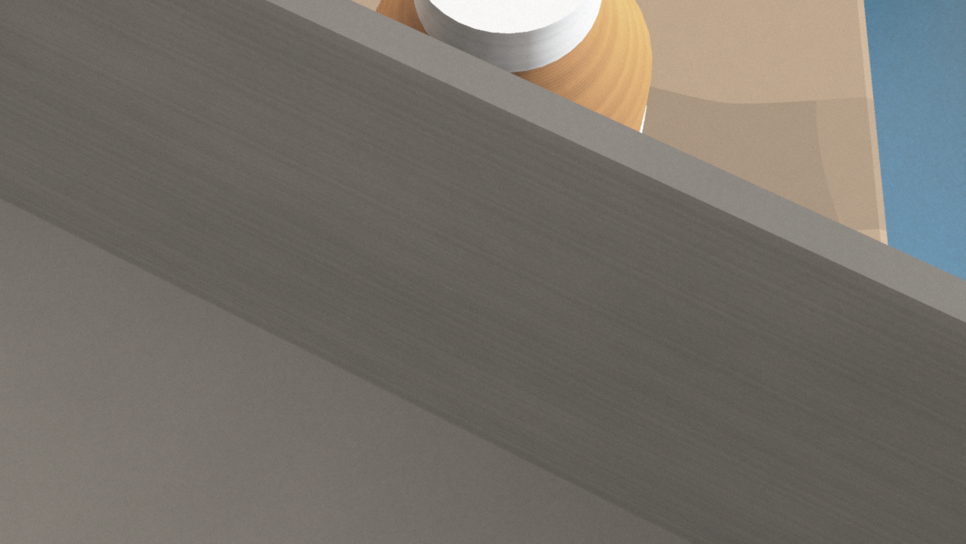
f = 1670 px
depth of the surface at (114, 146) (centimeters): 29
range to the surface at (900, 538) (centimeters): 27
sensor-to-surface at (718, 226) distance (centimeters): 19
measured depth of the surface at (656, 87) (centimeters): 38
